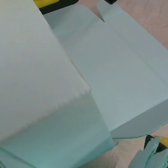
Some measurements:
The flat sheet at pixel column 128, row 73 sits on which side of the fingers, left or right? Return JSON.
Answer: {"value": "right"}
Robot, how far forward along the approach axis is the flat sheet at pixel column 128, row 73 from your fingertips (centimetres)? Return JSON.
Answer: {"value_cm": 12.6}
